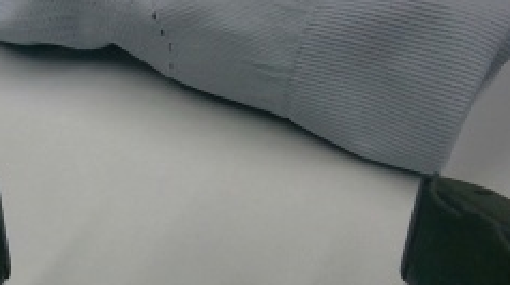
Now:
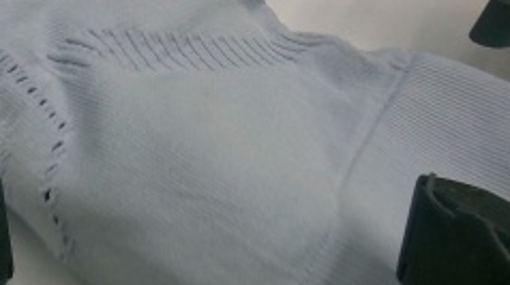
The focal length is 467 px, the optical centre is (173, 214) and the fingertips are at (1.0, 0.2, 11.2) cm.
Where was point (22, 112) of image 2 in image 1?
out of view
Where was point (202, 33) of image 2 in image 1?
out of view
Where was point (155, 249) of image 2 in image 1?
[219, 20]
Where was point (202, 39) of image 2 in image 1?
out of view
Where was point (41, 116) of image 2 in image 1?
out of view
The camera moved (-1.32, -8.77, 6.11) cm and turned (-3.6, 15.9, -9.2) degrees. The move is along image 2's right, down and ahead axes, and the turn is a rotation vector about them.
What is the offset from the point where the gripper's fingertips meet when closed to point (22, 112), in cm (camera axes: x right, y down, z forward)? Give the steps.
Match in image 1: out of view, so can't triangulate
Depth by eye ≈ 11.0 cm
Right of the camera = (x - centre x) × depth / focal length = (22 - 173) × 11.0 / 467 = -3.6 cm
Down from the camera = (y - centre y) × depth / focal length = (112 - 214) × 11.0 / 467 = -2.4 cm
From the fingertips = (right, down, depth) - fingertips = (-3.6, -2.4, 11.0) - (1.0, 0.2, 11.2) = (-4.6, -2.6, -0.2) cm
Between the fingers? no
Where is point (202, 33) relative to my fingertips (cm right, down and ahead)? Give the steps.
Match in image 1: out of view, so can't triangulate
Depth by eye ≈ 16.0 cm
Right of the camera = (x - centre x) × depth / focal length = (202 - 173) × 16.0 / 467 = 1.0 cm
Down from the camera = (y - centre y) × depth / focal length = (33 - 214) × 16.0 / 467 = -6.2 cm
From the fingertips = (right, down, depth) - fingertips = (1.0, -6.2, 16.0) - (1.0, 0.2, 11.2) = (0.0, -6.4, 4.8) cm
Between the fingers? no
